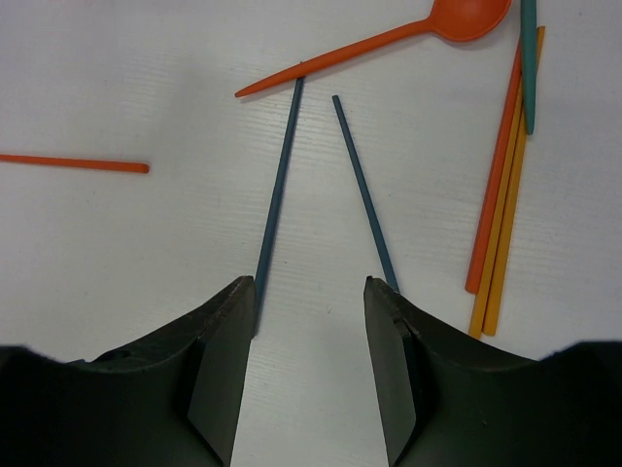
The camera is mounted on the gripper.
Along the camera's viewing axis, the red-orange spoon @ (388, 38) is 0.236 m out.
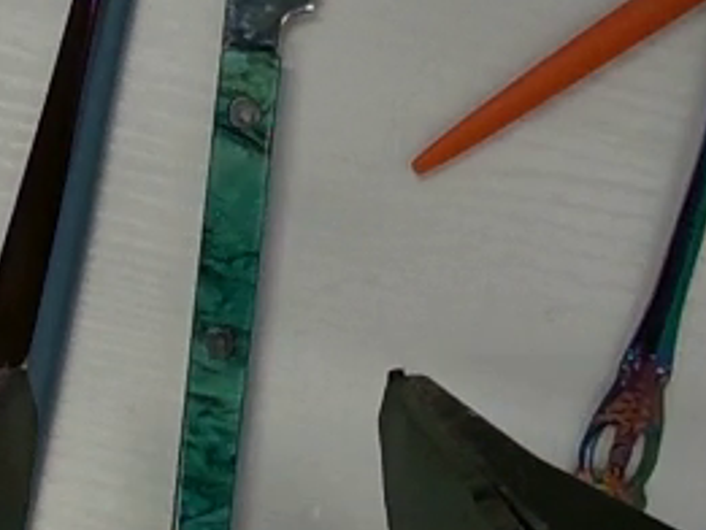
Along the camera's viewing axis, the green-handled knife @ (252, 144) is 0.209 m out.
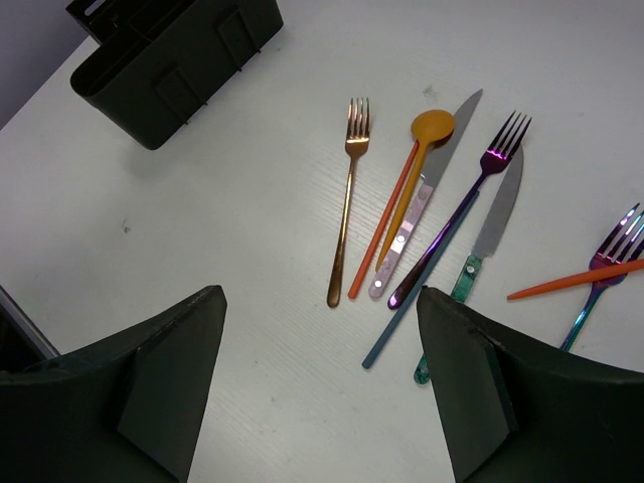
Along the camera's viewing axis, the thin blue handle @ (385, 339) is 0.332 m out.
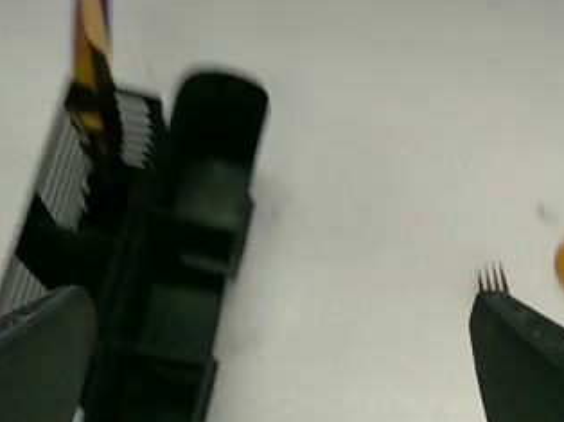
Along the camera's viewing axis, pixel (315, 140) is 0.485 m out.
